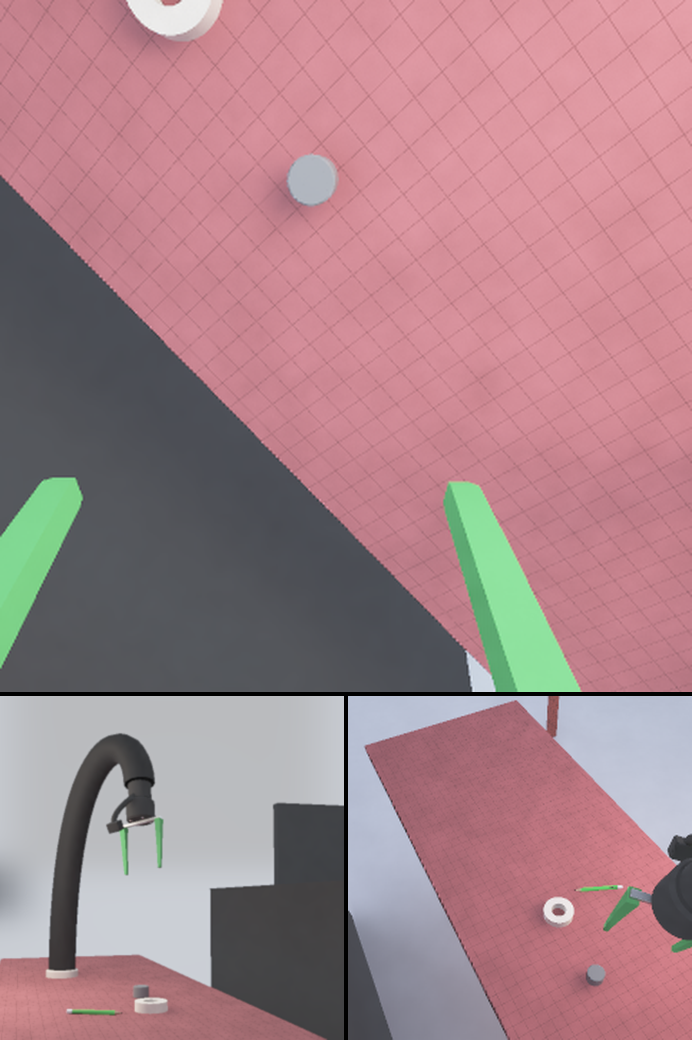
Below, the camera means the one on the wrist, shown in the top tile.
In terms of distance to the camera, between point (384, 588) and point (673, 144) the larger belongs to point (384, 588).
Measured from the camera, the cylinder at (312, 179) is 32.8 cm away.
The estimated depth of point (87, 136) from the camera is 35.2 cm.
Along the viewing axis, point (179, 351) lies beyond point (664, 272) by 5.7 cm.
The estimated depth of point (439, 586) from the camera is 49.0 cm.
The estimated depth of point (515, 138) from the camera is 33.3 cm.
